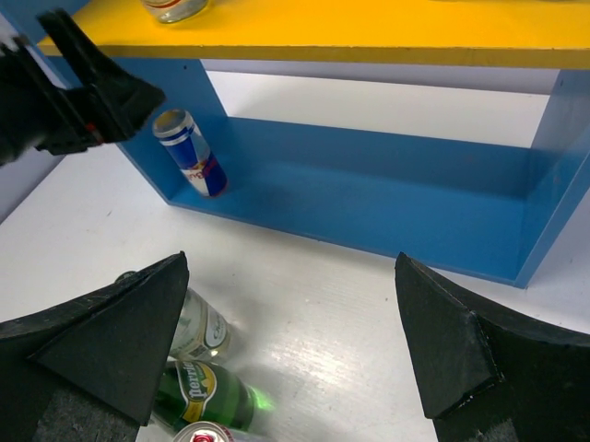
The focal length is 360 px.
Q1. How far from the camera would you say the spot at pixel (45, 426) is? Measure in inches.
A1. I'd estimate 2.9 inches.

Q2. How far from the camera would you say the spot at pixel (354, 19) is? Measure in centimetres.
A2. Looks like 25.1 centimetres.

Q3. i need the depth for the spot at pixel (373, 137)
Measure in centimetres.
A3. Looks like 55.5 centimetres.

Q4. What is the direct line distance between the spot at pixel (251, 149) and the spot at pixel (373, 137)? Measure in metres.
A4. About 0.200 metres apart.

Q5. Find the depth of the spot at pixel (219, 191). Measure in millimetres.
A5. About 557 millimetres.

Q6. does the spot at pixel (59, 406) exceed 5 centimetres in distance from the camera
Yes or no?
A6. Yes.

